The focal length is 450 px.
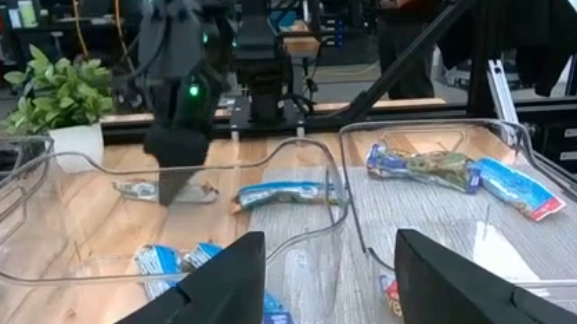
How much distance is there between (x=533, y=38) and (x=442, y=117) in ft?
7.179

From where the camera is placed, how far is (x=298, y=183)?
54.5 cm

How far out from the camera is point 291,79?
0.748 m

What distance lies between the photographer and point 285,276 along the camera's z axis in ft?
1.304

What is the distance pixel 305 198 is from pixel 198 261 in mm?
172

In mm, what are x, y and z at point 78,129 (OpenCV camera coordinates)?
(-286, -44, 612)

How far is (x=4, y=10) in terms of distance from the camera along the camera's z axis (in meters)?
3.653

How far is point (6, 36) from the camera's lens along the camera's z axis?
12.331 ft

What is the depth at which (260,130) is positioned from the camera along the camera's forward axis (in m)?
0.748

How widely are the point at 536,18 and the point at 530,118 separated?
84.71 inches

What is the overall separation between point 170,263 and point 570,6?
2837 mm

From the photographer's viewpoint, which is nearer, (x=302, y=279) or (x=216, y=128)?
(x=302, y=279)

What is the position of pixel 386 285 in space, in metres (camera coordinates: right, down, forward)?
(0.083, 0.105, 0.375)

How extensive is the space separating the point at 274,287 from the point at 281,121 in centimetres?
41.9

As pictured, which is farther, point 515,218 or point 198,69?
point 515,218

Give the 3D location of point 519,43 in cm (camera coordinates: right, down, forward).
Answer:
(135.2, -69.1, 261.2)

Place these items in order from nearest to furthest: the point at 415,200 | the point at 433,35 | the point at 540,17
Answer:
1. the point at 415,200
2. the point at 433,35
3. the point at 540,17

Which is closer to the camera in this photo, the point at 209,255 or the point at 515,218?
the point at 209,255

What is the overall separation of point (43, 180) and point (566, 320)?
0.641 m

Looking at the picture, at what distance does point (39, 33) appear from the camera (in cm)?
371.2

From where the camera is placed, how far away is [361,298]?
365 millimetres

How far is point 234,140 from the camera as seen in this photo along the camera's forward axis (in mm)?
745

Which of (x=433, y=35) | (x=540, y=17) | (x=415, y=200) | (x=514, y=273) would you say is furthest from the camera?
(x=540, y=17)
